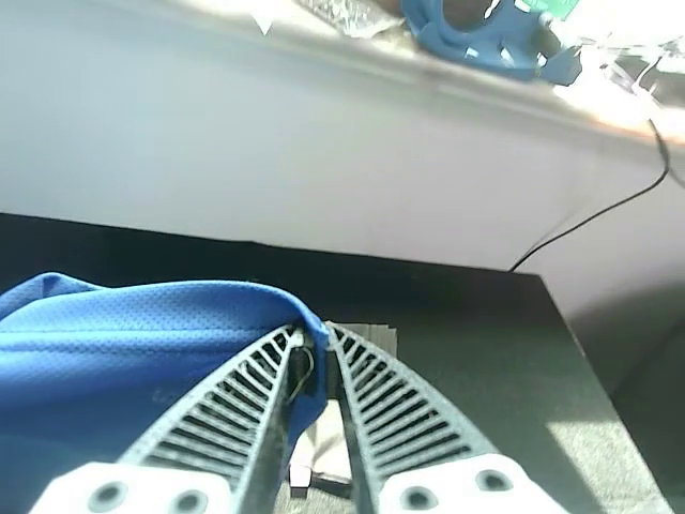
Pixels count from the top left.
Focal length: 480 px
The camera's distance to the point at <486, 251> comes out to 625 millimeters.
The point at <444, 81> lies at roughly 452 millimeters from the camera.
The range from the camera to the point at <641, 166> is 557 millimeters.
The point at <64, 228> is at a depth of 489 millimeters.
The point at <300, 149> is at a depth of 482 millimeters.
